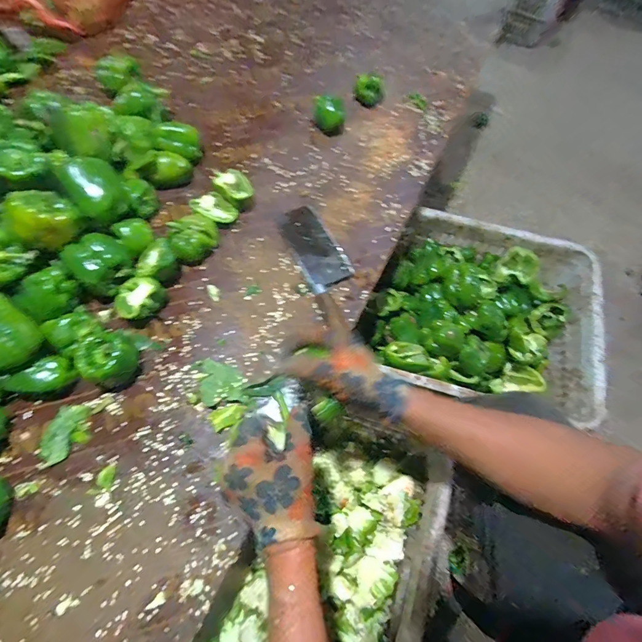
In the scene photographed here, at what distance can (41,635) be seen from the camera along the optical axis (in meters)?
0.378

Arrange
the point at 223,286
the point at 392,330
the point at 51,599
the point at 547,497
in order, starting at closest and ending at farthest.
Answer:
the point at 547,497 → the point at 51,599 → the point at 223,286 → the point at 392,330

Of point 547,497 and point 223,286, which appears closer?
point 547,497

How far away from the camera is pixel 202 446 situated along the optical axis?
0.458 meters

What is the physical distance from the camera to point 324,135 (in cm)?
65.2

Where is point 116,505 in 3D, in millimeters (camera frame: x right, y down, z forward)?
(-236, 212, 430)

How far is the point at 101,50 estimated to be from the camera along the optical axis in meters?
0.739

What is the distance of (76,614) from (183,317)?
1.132ft

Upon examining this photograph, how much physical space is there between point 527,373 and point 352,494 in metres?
0.426

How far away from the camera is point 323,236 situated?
0.582 metres

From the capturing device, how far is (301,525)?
0.306m

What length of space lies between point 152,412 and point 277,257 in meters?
0.276

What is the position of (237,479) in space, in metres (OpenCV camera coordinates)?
(-0.070, 0.133, 0.313)

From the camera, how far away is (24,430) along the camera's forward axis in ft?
1.509

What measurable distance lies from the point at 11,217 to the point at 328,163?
45.2cm

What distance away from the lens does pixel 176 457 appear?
451 millimetres

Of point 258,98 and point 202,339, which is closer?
point 202,339

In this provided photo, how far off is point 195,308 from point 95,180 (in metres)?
0.211

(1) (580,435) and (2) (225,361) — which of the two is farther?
(2) (225,361)

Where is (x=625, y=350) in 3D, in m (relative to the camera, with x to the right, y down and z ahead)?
(0.806, 0.077, 0.986)

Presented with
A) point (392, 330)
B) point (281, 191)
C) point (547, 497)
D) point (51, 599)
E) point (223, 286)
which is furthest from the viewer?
point (392, 330)

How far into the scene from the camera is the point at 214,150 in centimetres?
64.0

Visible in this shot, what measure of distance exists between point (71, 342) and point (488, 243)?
738 millimetres
